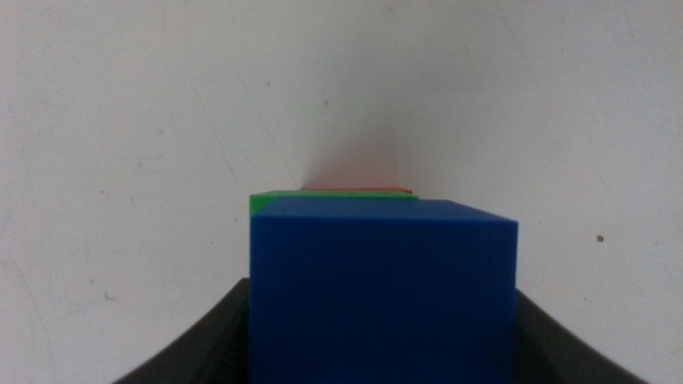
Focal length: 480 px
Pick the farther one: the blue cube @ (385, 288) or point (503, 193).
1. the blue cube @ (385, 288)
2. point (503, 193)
2
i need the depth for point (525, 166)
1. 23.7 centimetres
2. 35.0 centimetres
1
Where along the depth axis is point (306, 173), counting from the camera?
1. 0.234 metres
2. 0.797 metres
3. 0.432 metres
1
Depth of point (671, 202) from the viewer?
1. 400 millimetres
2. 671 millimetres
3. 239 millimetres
3
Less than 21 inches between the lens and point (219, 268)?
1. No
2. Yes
2
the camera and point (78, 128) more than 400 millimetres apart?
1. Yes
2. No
2
